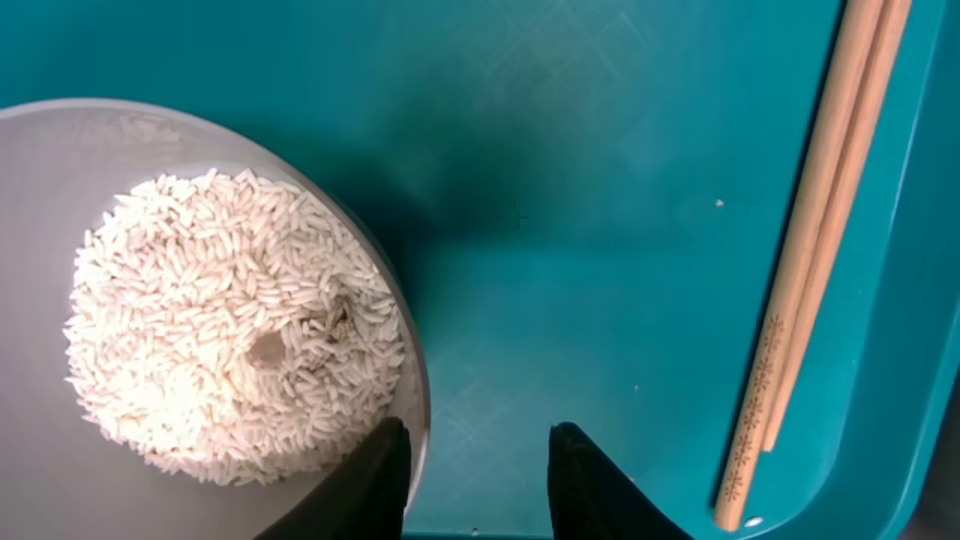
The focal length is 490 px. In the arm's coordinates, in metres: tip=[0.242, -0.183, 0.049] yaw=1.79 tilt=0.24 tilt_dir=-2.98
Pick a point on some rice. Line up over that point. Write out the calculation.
Rice: pixel (221, 261)
Where the gripper would land: (476, 343)
Offset right in the image ≈ -0.070 m
Offset up in the image ≈ 0.027 m
Image right, in the arm's axes = (cos(yaw), sin(yaw)) = (cos(1.79), sin(1.79)) = (-0.217, 0.976)
Image up, in the arm's axes = (-sin(yaw), cos(yaw)) = (-0.976, -0.217)
Move = offset right · image right + offset up · image up = -0.070 · (-0.217, 0.976) + 0.027 · (-0.976, -0.217) = (-0.011, -0.074) m
Goal = tip + move = (0.242, -0.183) + (-0.011, -0.074) = (0.231, -0.257) m
Distance to move = √((-0.011)² + (-0.074)²) = 0.075 m
Lined up to begin with (within 0.02 m)? 0.075 ≥ 0.02, so no
